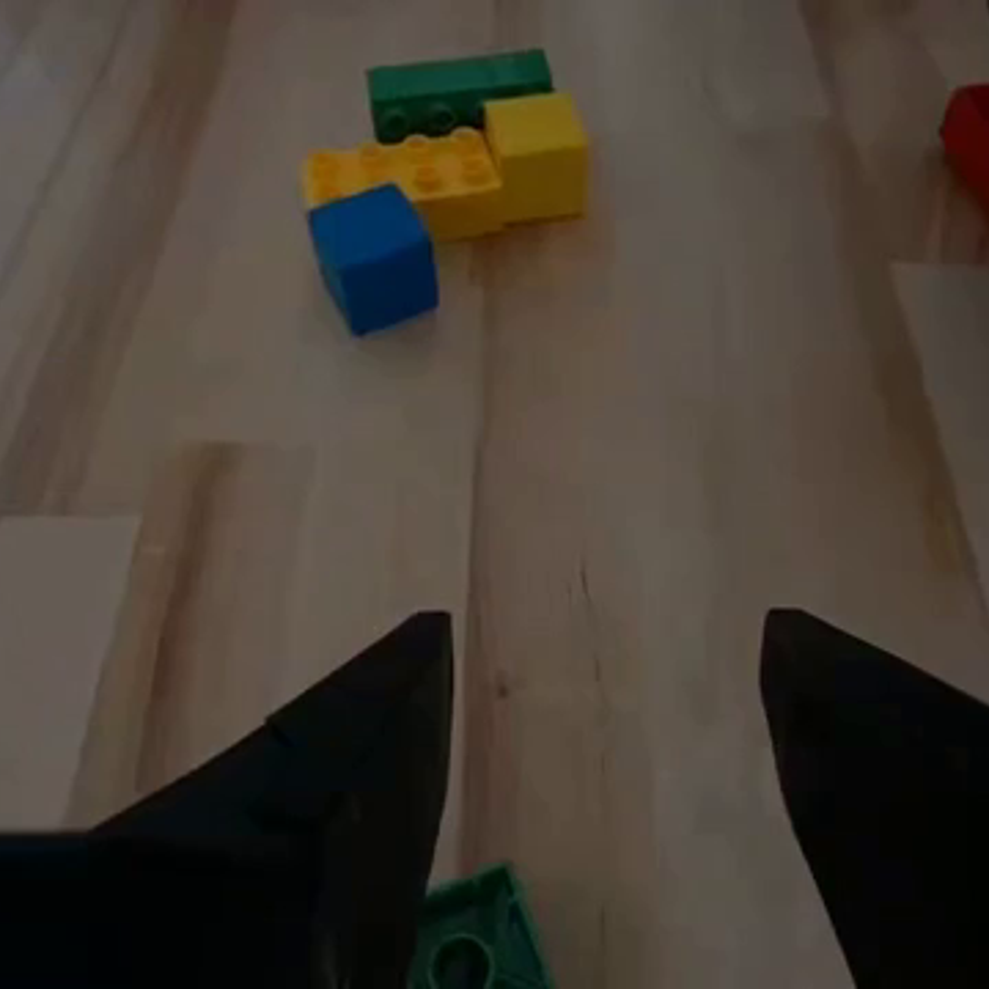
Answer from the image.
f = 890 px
So in this frame, is the gripper off to the left or the right of the blue cube seen at (372,237)?
right
Would 10 inches of travel straight ahead put the fingertips further forward than the blue cube seen at (372,237)? Yes or no?
yes
